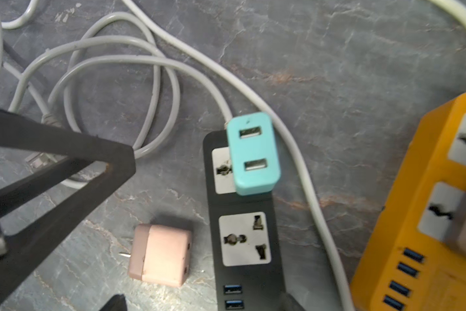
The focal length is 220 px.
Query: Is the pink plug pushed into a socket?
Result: No, the pink plug is lying loose on the grey surface.
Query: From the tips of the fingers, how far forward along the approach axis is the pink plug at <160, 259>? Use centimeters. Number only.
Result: 7.0
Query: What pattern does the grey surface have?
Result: It has a marble-like pattern with thin, irregular veins.
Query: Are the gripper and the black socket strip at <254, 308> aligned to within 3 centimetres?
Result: No.
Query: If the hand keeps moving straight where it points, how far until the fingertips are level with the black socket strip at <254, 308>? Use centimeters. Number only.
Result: 3.9
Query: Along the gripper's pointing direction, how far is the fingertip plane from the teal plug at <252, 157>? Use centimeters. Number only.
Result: 5.6
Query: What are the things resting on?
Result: A grey marbled surface
